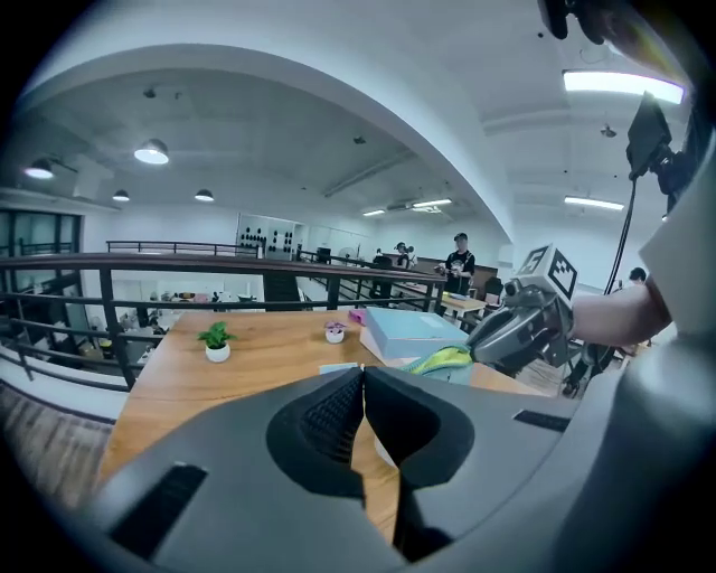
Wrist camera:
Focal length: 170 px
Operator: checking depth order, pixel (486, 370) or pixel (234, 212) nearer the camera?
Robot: Pixel (486, 370).
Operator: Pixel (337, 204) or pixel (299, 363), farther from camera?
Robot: Pixel (337, 204).
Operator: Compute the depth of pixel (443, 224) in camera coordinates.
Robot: 4.83m.
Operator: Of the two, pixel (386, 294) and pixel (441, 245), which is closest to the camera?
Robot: Pixel (386, 294).
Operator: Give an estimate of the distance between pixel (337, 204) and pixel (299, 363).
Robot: 6.30m.
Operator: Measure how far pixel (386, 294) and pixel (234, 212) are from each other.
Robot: 5.62m.
